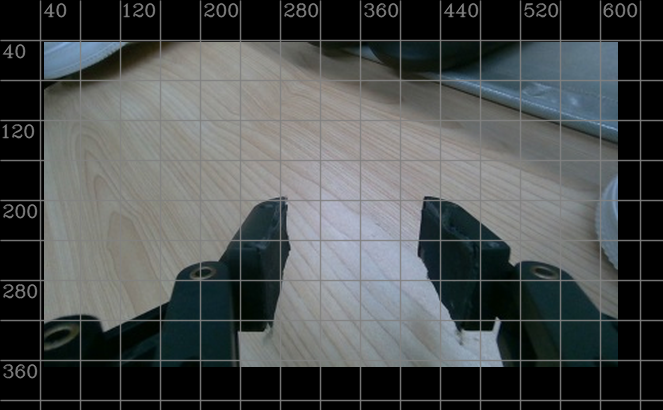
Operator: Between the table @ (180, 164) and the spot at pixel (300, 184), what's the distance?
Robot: 4.5 in
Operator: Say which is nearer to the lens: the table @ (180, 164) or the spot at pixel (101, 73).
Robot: the table @ (180, 164)
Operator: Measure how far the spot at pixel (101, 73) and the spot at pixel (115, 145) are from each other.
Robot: 7.1 in
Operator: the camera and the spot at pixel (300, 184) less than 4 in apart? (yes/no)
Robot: no
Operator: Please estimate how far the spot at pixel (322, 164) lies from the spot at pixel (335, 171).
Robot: 0.5 in
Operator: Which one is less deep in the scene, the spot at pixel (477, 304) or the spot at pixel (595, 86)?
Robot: the spot at pixel (477, 304)
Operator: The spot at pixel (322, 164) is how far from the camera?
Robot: 8.2 in
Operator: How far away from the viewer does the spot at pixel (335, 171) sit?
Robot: 8.0 in
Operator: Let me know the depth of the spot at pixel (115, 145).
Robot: 11.1 in
